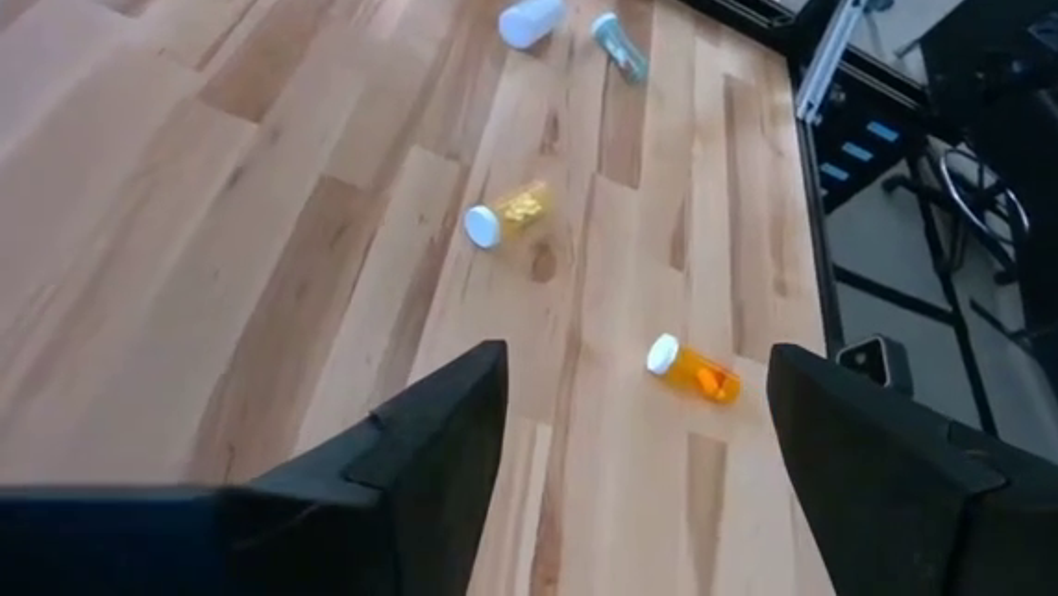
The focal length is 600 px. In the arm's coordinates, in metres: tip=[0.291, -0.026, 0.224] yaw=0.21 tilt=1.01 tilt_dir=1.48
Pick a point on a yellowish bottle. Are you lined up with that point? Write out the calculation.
Yellowish bottle: pixel (676, 363)
Spot straight below the gripper: (408, 560)
Offset right in the picture ≈ 0.155 m
Offset up in the picture ≈ 0.131 m
Picture right, in the arm's axes = (cos(yaw), sin(yaw)) = (cos(0.21), sin(0.21)) = (0.978, 0.208)
Picture up, in the arm's axes = (-sin(yaw), cos(yaw)) = (-0.208, 0.978)
Move = offset right × picture right + offset up × picture up = 0.155 × (0.978, 0.208) + 0.131 × (-0.208, 0.978) = (0.124, 0.160) m
Goal = tip + move = (0.291, -0.026) + (0.124, 0.160) = (0.415, 0.134) m
Length of the move = √(0.124² + 0.160²) = 0.202 m
Lined up (within 0.02 m)? 0.202 ≥ 0.02, so no
